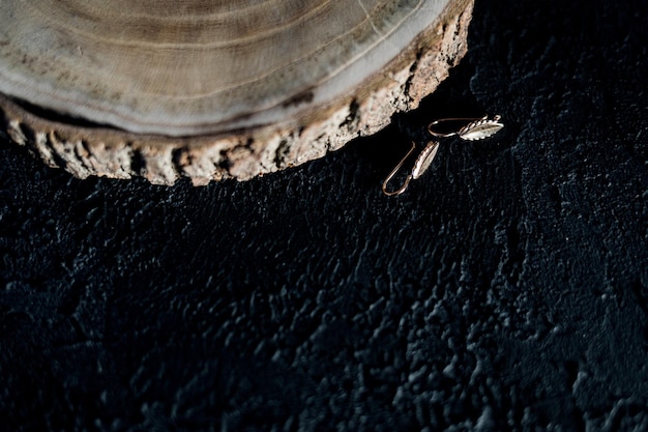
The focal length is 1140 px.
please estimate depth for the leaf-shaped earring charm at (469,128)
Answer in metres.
Roughly 0.331 m.
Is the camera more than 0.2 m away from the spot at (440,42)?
yes
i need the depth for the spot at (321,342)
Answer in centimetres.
Looks like 31.6 cm.
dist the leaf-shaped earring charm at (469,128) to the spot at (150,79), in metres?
Somewhere around 0.097 m.
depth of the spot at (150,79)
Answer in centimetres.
Close to 28.6 cm.
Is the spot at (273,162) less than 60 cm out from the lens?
yes
